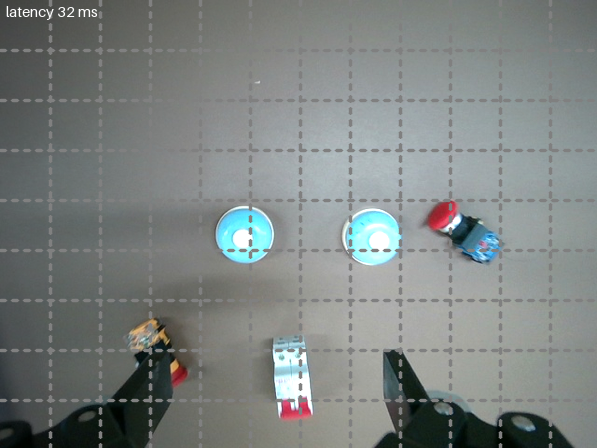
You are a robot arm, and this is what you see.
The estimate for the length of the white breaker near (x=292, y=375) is 3.2 in.
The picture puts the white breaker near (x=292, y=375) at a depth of 14.5 in.
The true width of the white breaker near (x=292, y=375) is 1.4 in.
